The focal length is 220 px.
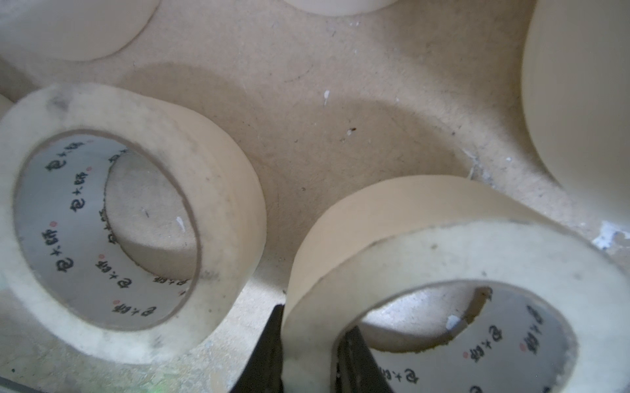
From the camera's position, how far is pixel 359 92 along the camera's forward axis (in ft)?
0.348

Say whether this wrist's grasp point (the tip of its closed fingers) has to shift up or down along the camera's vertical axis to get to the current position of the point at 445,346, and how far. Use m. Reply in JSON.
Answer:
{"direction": "down", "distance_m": 0.026}

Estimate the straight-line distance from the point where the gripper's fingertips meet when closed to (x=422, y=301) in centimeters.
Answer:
6.5

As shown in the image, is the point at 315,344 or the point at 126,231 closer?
the point at 315,344

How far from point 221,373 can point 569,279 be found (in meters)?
0.173

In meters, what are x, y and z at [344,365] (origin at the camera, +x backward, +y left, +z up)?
(-0.067, -0.010, -0.049)

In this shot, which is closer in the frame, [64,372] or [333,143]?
[333,143]

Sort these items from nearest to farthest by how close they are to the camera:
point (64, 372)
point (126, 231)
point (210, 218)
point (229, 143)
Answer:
point (210, 218), point (229, 143), point (126, 231), point (64, 372)

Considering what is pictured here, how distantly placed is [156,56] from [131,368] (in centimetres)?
18.2

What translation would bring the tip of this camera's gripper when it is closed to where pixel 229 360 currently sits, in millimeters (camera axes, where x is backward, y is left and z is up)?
(-43, 52, -48)

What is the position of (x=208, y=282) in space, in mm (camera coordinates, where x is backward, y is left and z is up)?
(-89, 42, -34)

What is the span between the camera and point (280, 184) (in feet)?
0.383

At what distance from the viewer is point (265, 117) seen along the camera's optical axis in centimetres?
11.2

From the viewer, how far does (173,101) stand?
4.52 inches

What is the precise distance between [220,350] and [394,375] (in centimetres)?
10.2

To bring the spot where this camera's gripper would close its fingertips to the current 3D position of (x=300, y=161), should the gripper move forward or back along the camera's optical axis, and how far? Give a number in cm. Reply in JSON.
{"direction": "forward", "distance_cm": 1.9}

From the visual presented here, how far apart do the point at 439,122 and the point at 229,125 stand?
10.4 centimetres

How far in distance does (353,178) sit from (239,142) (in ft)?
0.204

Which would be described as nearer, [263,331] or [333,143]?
[263,331]

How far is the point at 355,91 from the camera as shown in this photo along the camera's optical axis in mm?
106

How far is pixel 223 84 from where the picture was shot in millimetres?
111

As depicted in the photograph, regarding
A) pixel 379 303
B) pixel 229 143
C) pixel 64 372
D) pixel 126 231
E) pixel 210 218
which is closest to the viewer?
pixel 379 303

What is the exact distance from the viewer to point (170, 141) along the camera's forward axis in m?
0.081

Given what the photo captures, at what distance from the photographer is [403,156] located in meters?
0.109

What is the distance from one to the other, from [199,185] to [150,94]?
0.230 ft

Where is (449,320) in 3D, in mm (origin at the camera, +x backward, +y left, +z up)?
(-121, -75, -66)

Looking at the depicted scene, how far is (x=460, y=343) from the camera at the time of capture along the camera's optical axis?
111mm
